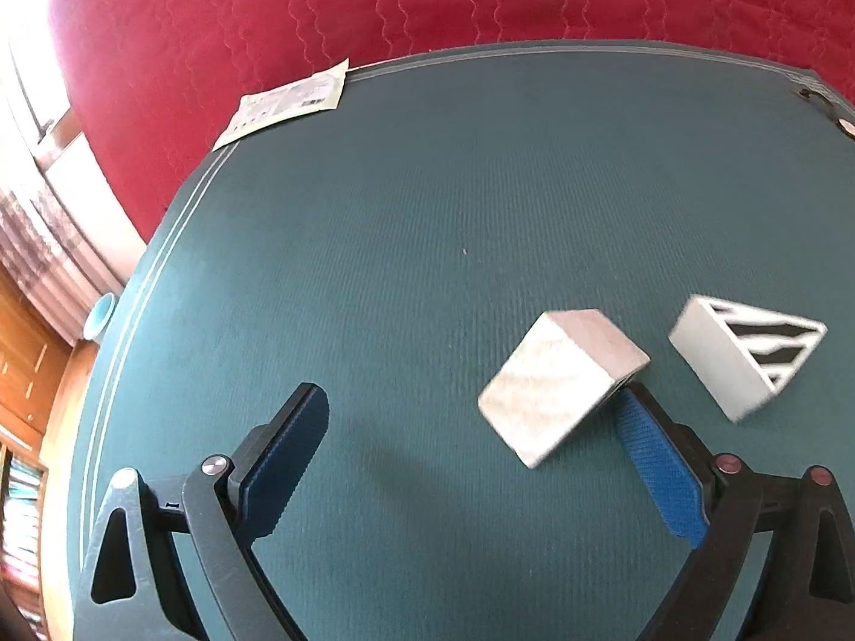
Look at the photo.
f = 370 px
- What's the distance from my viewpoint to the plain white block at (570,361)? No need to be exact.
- I'd say 0.10 metres.
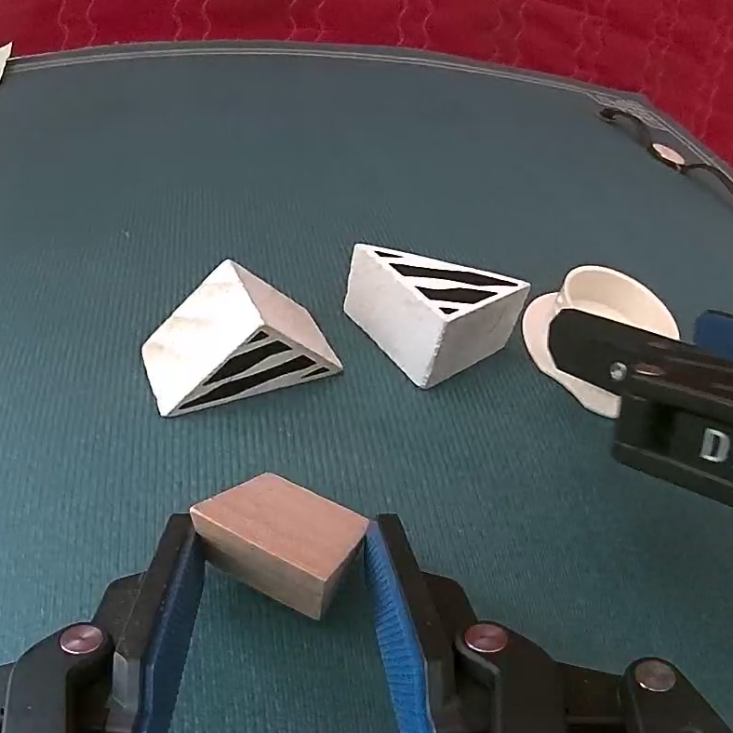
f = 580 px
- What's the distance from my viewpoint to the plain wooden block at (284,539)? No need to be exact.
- I'd say 0.11 metres.
